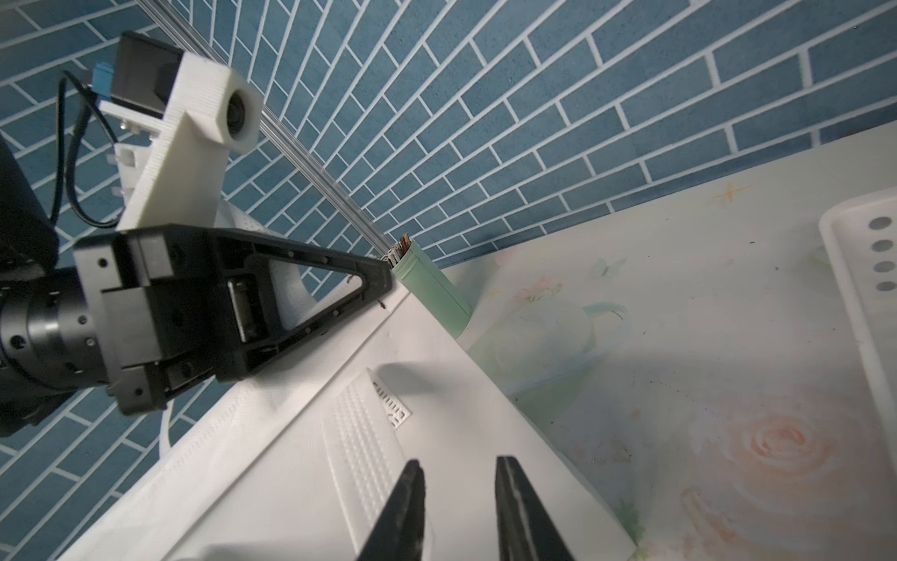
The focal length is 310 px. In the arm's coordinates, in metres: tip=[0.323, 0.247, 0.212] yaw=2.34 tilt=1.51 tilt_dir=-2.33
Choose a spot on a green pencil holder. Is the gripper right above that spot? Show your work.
Green pencil holder: at (418, 273)
Where the gripper would land: below the picture
Gap right in the picture ≈ -0.131 m
Gap up in the picture ≈ 0.385 m
Picture right, in the arm's axes = (cos(yaw), sin(yaw)) = (cos(2.34), sin(2.34)) = (-0.696, 0.718)
Picture up, in the arm's axes = (-sin(yaw), cos(yaw)) = (-0.718, -0.696)
Move = gap right × picture right + gap up × picture up = -0.131 × (-0.696, 0.718) + 0.385 × (-0.718, -0.696) = (-0.185, -0.362) m
Target = tip + move = (0.323, 0.247) + (-0.185, -0.362) = (0.138, -0.115) m
Distance to move = √((-0.185)² + (-0.362)²) = 0.407 m
Lined up (within 0.02 m)? 0.407 ≥ 0.02, so no
